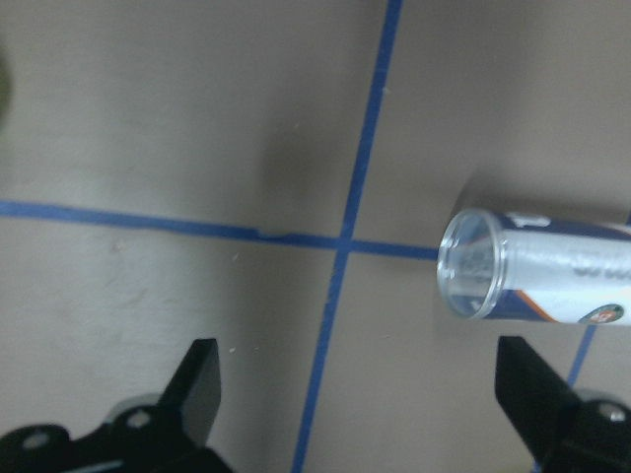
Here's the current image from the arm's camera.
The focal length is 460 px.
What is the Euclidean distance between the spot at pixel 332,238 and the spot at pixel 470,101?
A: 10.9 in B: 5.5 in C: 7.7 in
B
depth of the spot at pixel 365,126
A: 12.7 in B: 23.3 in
A
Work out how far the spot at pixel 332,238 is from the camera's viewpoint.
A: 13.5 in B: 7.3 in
A
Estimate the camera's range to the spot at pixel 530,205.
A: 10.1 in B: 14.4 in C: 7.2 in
B
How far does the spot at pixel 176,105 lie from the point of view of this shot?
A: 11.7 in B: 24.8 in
A
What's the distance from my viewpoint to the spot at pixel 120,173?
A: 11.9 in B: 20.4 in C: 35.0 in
A
